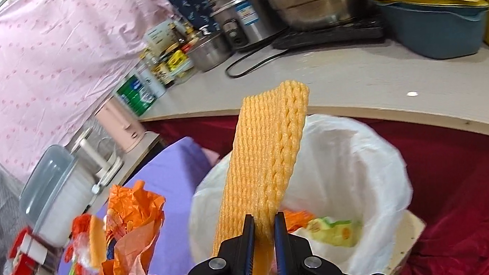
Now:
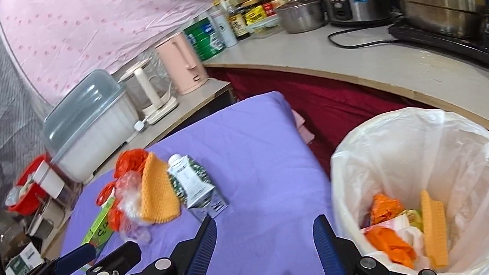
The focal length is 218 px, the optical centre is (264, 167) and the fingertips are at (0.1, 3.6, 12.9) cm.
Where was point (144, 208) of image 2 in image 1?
[93, 259]
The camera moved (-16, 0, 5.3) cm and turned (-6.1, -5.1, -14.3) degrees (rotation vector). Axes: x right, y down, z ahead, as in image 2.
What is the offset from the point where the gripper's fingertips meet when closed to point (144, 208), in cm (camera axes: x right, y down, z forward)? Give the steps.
Same point in image 1: (93, 259)
Lens distortion: too large to triangulate
Estimated depth ≈ 29.8 cm
Right of the camera ≈ -18.9 cm
Down from the camera ≈ 6.4 cm
Offset = (right, down, depth) − fingertips = (-18.9, 6.4, 29.8) − (0.1, 3.6, 12.9) = (-19.0, 2.8, 16.9) cm
Would closing now pinch that exact spot? no
